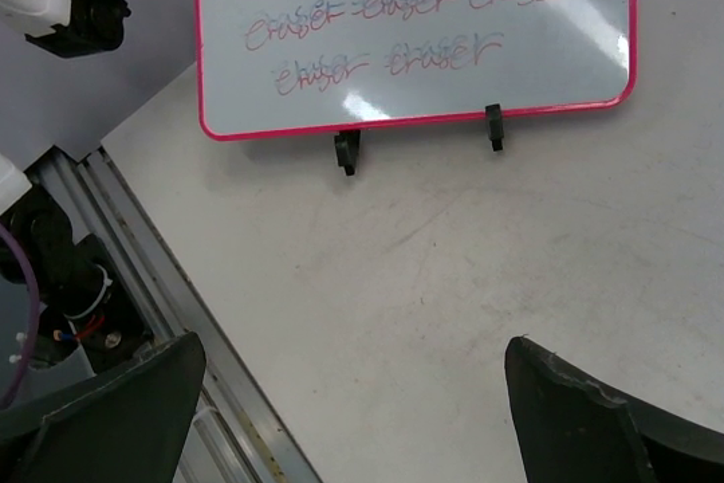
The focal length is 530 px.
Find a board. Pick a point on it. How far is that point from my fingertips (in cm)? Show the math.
Where the fingertips would meet: pixel (353, 347), depth: about 14.9 cm
Board: pixel (317, 44), depth: about 52.1 cm
Ahead = object depth - fingertip depth = 52.1 - 14.9 = 37.2 cm
Right of the fingertips: about -5.2 cm
Down from the fingertips: about -25.9 cm
Total distance = sqrt(ahead^2 + right^2 + down^2) = sqrt(37.2^2 + (-5.2)^2 + (-25.9)^2) = 45.6 cm
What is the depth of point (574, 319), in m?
0.399
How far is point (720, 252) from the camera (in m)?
0.385
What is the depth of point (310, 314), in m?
0.487
